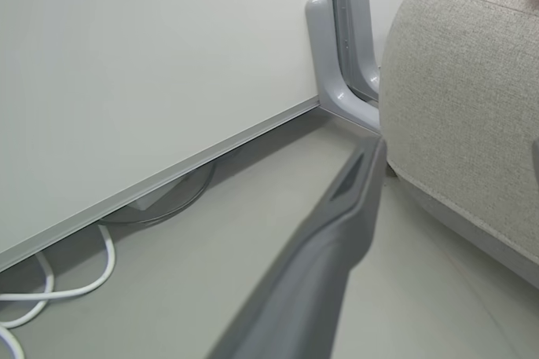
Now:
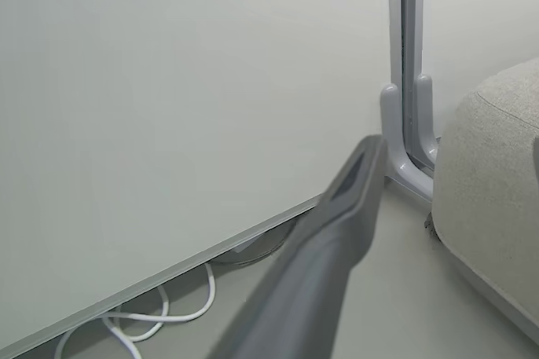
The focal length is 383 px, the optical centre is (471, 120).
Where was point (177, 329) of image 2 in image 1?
[67, 306]
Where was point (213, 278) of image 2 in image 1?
[111, 242]
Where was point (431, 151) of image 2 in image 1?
[374, 79]
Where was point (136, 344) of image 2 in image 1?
[12, 331]
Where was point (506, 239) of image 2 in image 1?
[473, 153]
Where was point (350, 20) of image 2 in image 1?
out of view
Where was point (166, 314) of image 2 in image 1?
[50, 290]
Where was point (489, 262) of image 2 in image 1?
[452, 185]
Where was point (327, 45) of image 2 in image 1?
out of view
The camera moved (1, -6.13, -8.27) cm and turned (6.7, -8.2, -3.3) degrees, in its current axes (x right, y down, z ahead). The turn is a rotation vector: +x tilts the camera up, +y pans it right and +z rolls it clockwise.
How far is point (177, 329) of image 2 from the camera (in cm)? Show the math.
Match in image 1: (67, 306)
Lens distortion: too large to triangulate
Depth by eye ≈ 51.5 cm
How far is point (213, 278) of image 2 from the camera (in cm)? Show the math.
Match in image 1: (111, 242)
Lens distortion: too large to triangulate
Depth by eye ≈ 58.5 cm
